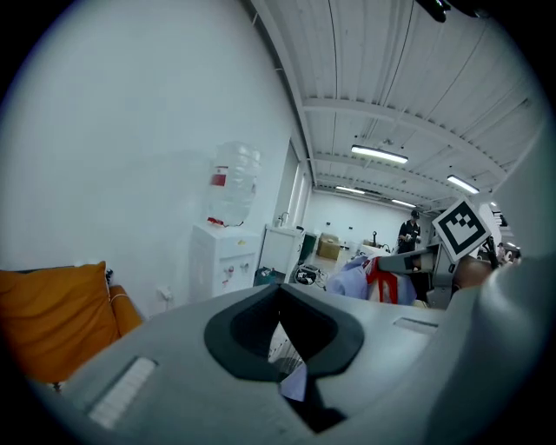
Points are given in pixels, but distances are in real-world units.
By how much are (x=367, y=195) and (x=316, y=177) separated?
2.248 m

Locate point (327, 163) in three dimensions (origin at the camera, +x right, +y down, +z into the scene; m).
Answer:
(1.596, -1.761, 3.839)

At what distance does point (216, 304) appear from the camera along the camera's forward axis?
0.229 ft

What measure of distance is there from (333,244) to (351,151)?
2604 mm

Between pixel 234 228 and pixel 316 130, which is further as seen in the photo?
pixel 316 130

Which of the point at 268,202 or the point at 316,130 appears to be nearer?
the point at 268,202

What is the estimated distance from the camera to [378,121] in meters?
1.576

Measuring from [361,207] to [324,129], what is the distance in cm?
370.0

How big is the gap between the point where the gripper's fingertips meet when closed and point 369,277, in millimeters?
186

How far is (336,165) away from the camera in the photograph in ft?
12.390

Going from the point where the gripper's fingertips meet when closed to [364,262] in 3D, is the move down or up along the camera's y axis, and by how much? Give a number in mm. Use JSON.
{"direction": "down", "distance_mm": 29}

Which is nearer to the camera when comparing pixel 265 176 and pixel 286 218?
pixel 265 176

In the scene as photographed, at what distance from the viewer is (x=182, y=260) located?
692 millimetres

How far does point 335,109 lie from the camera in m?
1.508

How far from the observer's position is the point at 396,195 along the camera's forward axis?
385.3cm

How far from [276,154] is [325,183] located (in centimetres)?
376.8

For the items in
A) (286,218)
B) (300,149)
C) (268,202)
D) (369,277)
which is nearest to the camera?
(369,277)

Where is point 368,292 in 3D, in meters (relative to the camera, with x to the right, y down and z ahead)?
(0.163, 0.130, 0.187)

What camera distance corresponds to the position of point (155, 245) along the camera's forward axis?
0.524 meters

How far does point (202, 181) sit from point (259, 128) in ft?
2.715

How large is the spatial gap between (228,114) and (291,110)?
1544 mm

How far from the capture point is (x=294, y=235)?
5.570ft

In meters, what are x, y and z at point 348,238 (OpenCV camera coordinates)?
(2.870, 0.774, 4.822)

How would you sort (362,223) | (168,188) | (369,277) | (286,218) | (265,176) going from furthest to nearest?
(362,223), (286,218), (265,176), (168,188), (369,277)

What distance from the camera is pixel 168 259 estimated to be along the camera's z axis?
0.601m

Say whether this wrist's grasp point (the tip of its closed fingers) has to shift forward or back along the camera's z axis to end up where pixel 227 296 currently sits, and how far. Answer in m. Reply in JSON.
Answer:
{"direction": "back", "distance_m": 0.029}

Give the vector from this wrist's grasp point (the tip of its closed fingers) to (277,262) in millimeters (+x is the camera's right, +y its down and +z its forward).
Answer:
(3, 552, 1651)
